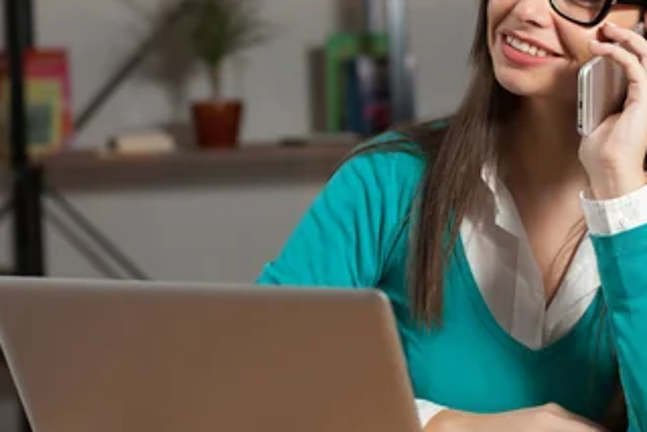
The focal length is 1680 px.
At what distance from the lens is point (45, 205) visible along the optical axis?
14.0ft

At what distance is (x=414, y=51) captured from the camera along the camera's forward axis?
4.27 m

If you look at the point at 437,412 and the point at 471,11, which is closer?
the point at 437,412

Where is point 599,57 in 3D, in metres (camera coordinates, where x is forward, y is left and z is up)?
(1.76, -0.29, 0.17)

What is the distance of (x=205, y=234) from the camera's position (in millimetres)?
4257

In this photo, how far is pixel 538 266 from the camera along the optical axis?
1.92 m

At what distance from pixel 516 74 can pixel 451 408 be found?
1.23ft

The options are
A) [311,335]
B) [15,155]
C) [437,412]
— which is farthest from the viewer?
[15,155]

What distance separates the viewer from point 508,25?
72.2 inches

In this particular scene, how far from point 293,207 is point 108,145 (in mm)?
525

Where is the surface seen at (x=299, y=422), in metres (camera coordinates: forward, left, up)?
(1.25, 0.02, -0.15)

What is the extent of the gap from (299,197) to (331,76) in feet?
1.26

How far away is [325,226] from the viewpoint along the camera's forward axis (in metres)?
1.99

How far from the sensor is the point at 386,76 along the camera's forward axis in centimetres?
397

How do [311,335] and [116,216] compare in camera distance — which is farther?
[116,216]

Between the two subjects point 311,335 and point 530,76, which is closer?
point 311,335

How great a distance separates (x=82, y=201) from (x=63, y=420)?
2913mm

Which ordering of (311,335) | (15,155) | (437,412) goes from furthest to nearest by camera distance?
(15,155)
(437,412)
(311,335)

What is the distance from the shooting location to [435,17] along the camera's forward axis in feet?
14.0

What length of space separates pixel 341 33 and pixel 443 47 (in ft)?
0.89

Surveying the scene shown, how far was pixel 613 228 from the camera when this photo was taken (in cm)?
164

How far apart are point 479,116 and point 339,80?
6.75ft

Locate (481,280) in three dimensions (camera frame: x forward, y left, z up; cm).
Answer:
(192, -18, -7)
